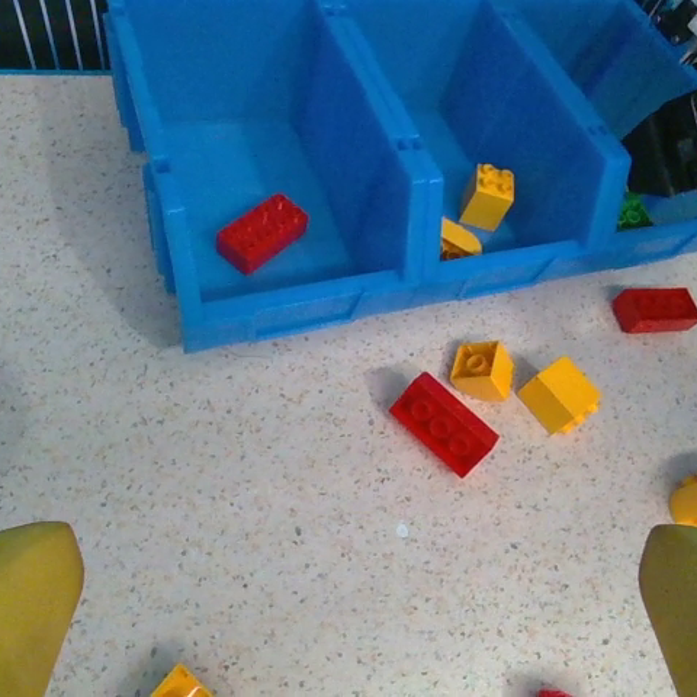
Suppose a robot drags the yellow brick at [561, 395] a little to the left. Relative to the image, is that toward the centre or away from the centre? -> Toward the centre
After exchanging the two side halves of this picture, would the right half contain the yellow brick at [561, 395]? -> No
